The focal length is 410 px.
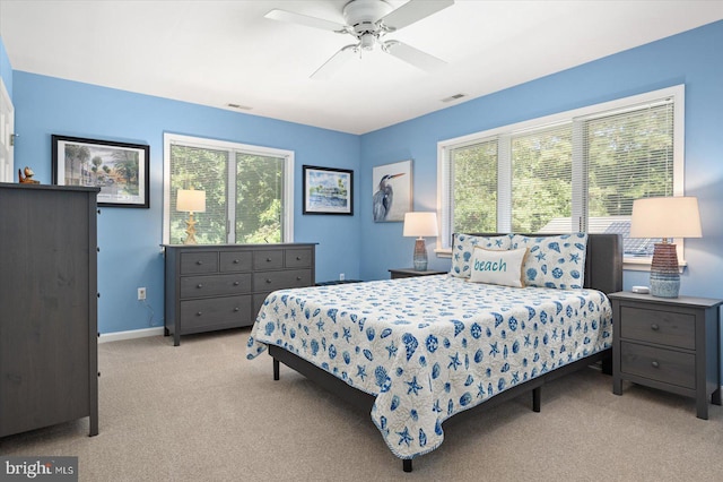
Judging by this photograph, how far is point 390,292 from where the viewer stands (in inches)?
116

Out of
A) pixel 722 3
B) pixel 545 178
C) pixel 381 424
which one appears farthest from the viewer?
pixel 545 178

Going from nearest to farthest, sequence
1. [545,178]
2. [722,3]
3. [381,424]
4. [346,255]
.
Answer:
1. [381,424]
2. [722,3]
3. [545,178]
4. [346,255]

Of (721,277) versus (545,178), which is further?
(545,178)

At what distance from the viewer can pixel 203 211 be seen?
4230 mm

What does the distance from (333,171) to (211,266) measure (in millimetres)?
2293

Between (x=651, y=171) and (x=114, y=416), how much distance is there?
402 centimetres

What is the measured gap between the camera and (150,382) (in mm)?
2889

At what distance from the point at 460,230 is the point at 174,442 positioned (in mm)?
3490

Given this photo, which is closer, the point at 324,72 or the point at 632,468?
the point at 632,468

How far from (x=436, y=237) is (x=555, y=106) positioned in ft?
6.08

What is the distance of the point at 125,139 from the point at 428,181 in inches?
130

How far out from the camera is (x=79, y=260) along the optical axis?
2.07 m

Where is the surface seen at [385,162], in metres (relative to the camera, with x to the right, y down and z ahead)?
(0.33, -1.06, 5.52)

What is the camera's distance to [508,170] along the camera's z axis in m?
4.16

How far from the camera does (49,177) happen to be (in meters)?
3.71

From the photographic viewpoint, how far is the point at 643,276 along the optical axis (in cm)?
311

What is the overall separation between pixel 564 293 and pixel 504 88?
2.22 metres

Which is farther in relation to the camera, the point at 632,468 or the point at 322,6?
the point at 322,6

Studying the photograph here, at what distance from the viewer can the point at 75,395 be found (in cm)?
207

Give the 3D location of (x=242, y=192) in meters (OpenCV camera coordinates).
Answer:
(-1.44, -0.58, 4.95)

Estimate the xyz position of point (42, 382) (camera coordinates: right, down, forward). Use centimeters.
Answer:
(-155, 69, 199)

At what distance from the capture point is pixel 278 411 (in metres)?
2.43
